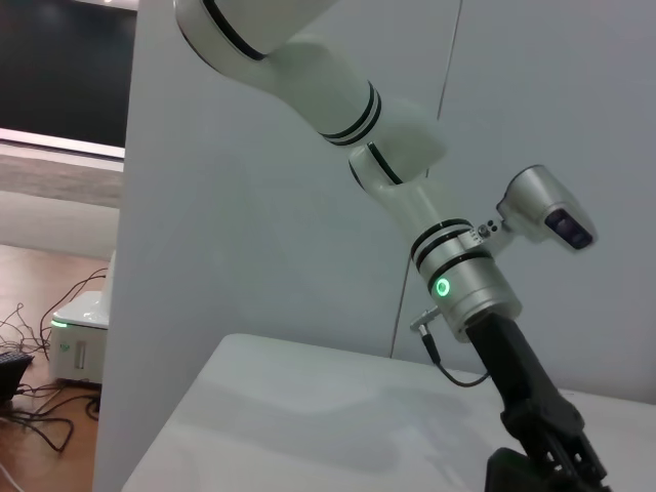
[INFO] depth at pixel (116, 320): 81 cm
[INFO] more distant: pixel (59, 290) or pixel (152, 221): pixel (59, 290)
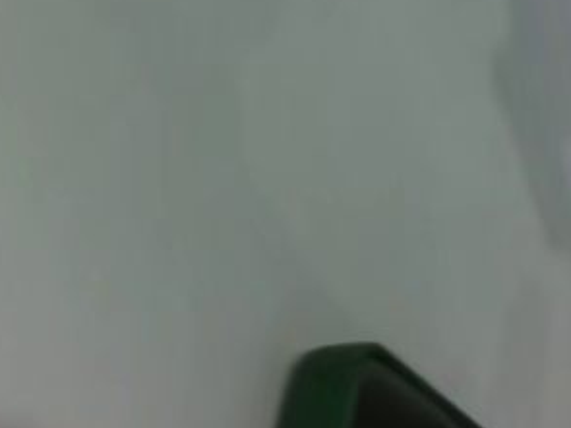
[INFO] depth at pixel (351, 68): 24 cm
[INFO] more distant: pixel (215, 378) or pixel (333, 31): pixel (333, 31)
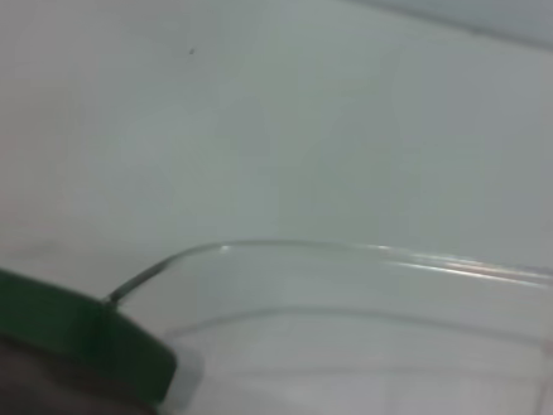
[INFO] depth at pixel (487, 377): 25 cm
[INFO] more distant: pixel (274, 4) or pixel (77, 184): pixel (274, 4)
